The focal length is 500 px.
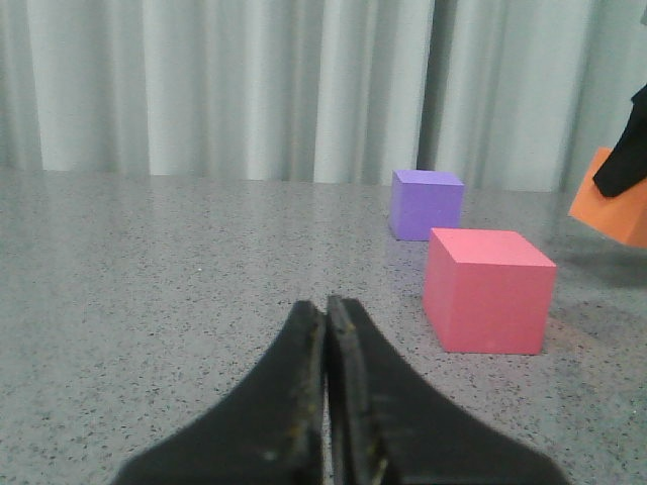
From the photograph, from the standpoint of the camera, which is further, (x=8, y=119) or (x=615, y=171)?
(x=8, y=119)

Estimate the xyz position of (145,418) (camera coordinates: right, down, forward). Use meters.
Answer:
(-0.085, 0.094, 0.240)

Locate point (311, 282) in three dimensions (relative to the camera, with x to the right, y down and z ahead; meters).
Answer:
(-0.010, 0.048, 0.392)

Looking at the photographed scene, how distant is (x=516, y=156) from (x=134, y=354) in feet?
1.935

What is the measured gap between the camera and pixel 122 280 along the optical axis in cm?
37.7

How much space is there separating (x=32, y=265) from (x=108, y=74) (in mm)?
358

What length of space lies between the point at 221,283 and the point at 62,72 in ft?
1.407

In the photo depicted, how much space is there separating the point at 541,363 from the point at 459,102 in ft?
1.424

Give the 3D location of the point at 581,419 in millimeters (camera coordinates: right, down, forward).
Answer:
(132, 101, 257)

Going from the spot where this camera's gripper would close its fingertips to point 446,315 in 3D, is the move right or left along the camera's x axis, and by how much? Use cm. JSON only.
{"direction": "right", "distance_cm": 7.6}

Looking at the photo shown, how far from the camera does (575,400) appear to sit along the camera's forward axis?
0.893ft

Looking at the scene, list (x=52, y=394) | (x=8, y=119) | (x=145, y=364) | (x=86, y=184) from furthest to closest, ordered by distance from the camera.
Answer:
1. (x=8, y=119)
2. (x=86, y=184)
3. (x=145, y=364)
4. (x=52, y=394)

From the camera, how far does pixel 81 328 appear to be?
0.311m

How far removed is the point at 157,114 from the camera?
655 mm

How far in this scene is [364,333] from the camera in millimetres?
94

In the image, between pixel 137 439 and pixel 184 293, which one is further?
pixel 184 293

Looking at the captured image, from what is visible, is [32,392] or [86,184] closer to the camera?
[32,392]

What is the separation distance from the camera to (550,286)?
0.298m

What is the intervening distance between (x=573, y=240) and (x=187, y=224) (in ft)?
1.298

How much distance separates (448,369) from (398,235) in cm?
21.4

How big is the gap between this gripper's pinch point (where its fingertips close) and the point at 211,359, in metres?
0.189

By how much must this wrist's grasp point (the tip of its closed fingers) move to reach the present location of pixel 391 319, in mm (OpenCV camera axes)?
(47, 34, 226)

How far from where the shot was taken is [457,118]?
0.667 m

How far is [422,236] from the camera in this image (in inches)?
19.38

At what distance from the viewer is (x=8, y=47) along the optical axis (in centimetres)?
63.3

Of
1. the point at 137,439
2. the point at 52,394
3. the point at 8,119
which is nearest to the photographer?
the point at 137,439

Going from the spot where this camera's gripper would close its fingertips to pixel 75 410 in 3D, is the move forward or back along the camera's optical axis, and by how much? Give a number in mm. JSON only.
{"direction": "forward", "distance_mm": 126}
